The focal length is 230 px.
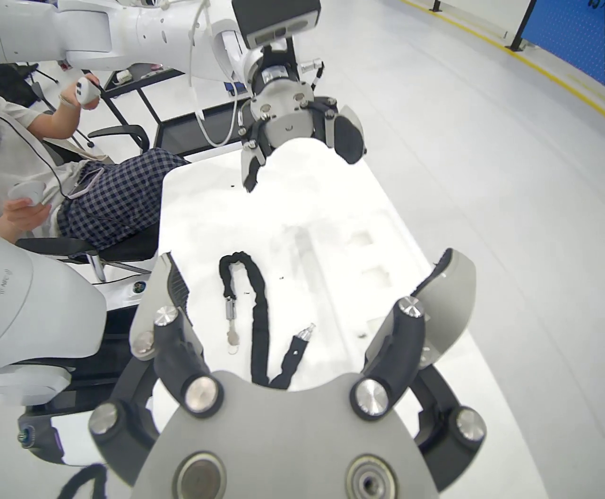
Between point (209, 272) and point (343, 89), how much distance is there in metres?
2.096

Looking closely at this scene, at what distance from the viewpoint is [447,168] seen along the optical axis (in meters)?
1.367

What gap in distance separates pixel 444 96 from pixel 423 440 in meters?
2.374

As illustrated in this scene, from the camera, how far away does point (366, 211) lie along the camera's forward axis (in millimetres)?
513

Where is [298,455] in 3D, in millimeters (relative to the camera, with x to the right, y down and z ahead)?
(0, 49, 48)

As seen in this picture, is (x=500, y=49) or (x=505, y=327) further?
(x=500, y=49)

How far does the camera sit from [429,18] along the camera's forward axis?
2.618 meters

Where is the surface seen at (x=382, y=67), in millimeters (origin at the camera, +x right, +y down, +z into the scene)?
(818, -1631, 2074)

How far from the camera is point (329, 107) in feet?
0.807

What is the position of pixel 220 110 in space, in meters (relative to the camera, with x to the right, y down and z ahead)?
(-0.408, -0.688, 1.193)

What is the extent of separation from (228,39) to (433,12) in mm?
4147

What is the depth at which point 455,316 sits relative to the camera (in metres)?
0.077

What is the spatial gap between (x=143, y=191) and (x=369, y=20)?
3.711m

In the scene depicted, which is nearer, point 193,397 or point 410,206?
point 193,397

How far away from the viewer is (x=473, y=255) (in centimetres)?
107.3

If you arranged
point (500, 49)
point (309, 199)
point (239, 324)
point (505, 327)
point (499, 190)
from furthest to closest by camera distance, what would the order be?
point (500, 49) > point (499, 190) > point (505, 327) > point (309, 199) > point (239, 324)

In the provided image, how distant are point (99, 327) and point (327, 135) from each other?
1.904 feet

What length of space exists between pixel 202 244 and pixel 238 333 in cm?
24.0

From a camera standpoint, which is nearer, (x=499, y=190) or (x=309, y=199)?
(x=309, y=199)

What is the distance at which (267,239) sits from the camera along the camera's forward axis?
54.8 cm

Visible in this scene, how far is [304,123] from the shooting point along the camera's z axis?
10.03 inches

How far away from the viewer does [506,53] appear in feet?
6.640

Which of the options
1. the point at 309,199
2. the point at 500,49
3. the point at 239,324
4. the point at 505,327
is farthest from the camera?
the point at 500,49
